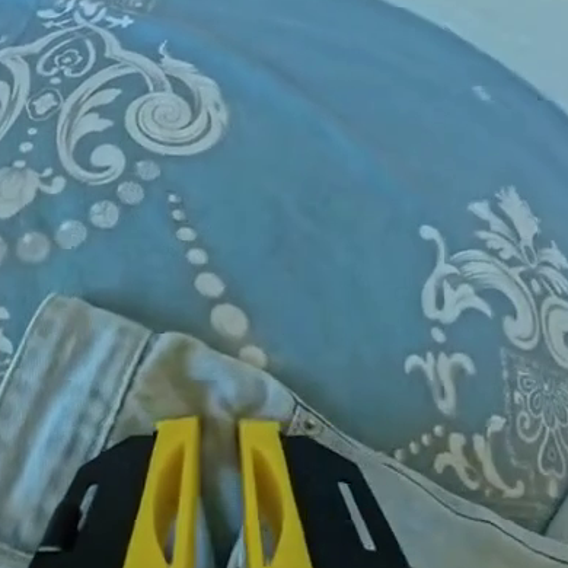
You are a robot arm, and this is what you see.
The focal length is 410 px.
depth reading for pixel (x=294, y=92): 37.0 cm
pixel (x=258, y=208) range from camera: 29.6 cm
pixel (x=303, y=184) distance from lens: 32.0 cm
shallower of pixel (x=548, y=447) and pixel (x=61, y=248): Pixel (x=61, y=248)
nearer item, pixel (x=9, y=166) vs pixel (x=388, y=203): Pixel (x=9, y=166)
